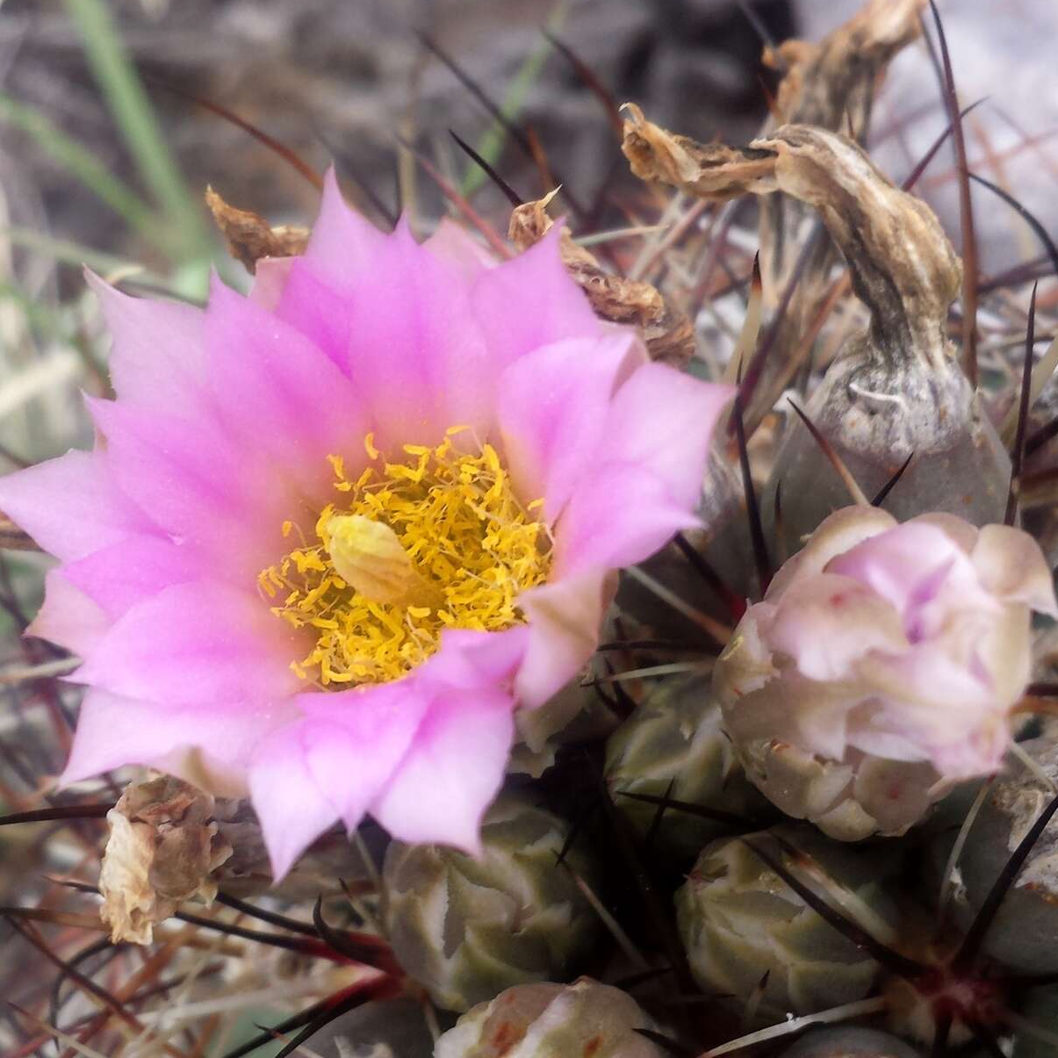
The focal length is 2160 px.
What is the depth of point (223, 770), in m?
0.120
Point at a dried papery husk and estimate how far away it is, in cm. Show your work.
Position in the image: (896, 343)
Edge pixels: (767, 139), (968, 520)
Span in pixels = √((968 - 767)² + (520 - 139)²) = 431 px
True span ≈ 2.6 cm
Distance = focal length · true span / span in pixels = 2160 · 2.6 / 431 = 13.0 cm
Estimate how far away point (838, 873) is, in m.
0.132
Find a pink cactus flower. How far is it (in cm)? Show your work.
Position in the image: (354, 527)
Edge pixels: (68, 764), (639, 343)
Span in pixels = √((639 - 68)² + (764 - 343)²) = 709 px
True span ≈ 4.3 cm
Distance = focal length · true span / span in pixels = 2160 · 4.3 / 709 = 13.1 cm
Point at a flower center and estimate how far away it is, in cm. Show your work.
Position in the image: (407, 561)
Edge pixels: (292, 665), (537, 500)
Span in pixels = √((537 - 292)² + (665 - 500)²) = 295 px
True span ≈ 1.9 cm
Distance = focal length · true span / span in pixels = 2160 · 1.9 / 295 = 13.9 cm
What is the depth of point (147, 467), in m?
0.130
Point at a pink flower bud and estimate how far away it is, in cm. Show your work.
Position in the image: (884, 665)
Edge pixels: (766, 791), (1010, 529)
Span in pixels = √((1010 - 766)² + (791 - 529)²) = 358 px
True span ≈ 1.9 cm
Distance = focal length · true span / span in pixels = 2160 · 1.9 / 358 = 11.5 cm
